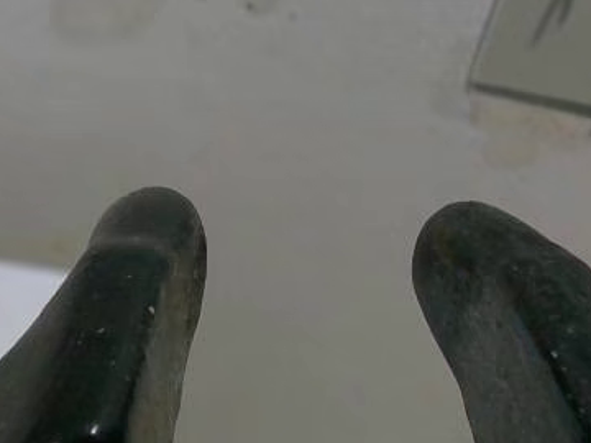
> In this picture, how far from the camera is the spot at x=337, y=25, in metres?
That's 0.413 m.
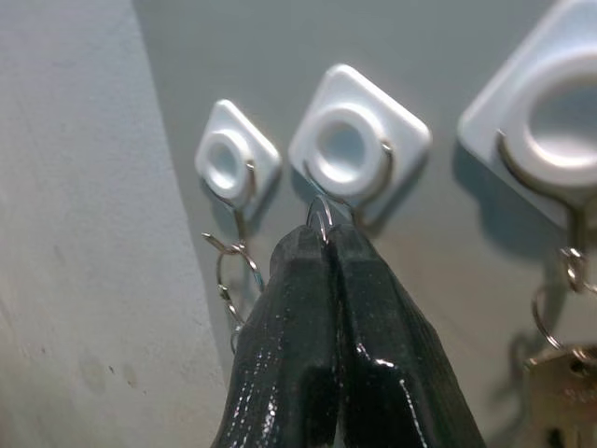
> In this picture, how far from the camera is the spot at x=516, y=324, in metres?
That's 0.105 m.
